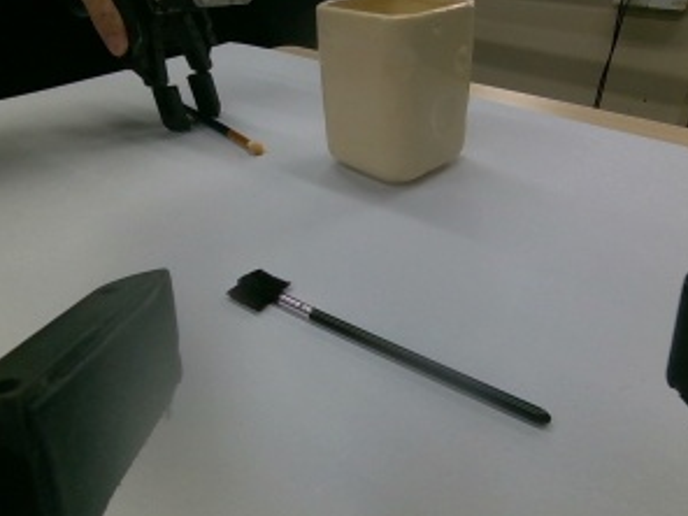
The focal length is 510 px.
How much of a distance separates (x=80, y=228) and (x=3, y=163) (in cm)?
14.9

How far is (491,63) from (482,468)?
63.24 inches

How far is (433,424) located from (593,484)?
5.9 centimetres

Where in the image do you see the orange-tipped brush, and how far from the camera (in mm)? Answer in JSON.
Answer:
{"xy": [233, 135], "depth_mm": 423}

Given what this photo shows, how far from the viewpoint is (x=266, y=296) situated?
10.22 inches

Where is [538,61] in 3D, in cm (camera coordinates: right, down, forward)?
(58.3, -58.9, 146.5)

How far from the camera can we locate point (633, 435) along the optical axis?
0.18 meters

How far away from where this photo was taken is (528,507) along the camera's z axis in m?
0.17

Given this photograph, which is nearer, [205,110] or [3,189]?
[3,189]

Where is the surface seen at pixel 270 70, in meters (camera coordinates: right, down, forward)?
(-0.084, -0.219, 0.592)

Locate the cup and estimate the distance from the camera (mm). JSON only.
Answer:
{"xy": [396, 80], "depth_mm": 301}

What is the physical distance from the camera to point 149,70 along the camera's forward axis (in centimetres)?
41.5

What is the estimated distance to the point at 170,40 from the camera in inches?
17.22

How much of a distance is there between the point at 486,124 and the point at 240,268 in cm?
26.6

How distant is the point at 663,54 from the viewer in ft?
4.11

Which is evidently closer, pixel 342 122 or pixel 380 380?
pixel 380 380

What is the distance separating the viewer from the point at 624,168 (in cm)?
35.4

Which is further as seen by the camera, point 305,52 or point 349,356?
point 305,52

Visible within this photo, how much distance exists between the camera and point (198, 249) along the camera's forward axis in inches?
11.82
